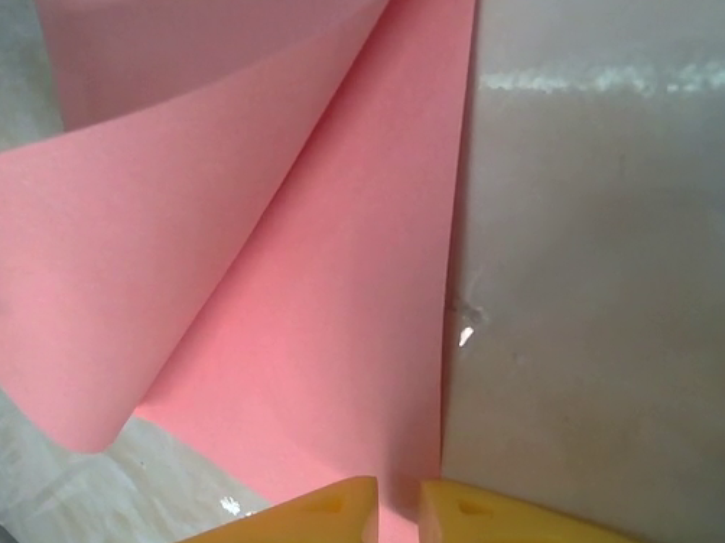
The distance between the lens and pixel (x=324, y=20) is 7 centimeters.
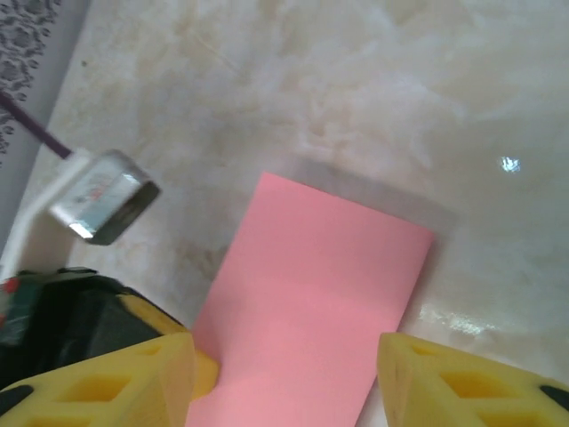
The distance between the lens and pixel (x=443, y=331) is 15 centimeters.
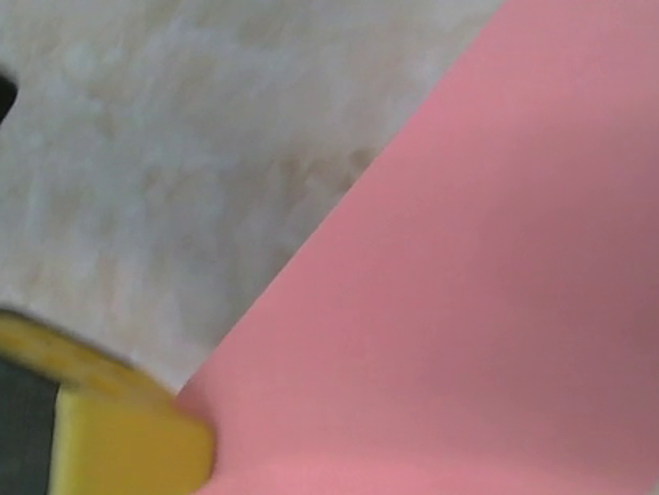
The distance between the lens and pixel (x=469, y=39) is 21 centimeters.
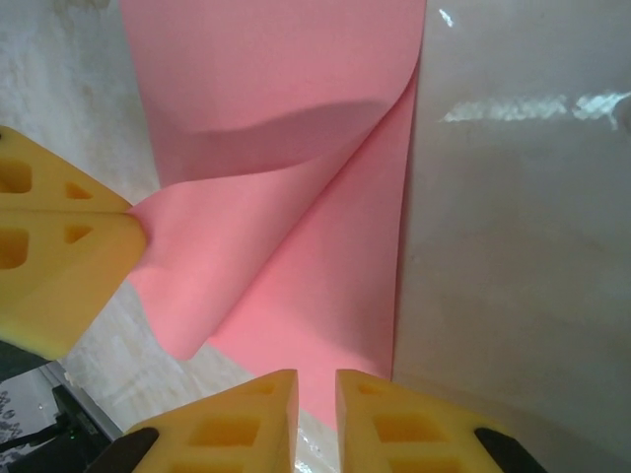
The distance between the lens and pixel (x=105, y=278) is 10 centimeters.
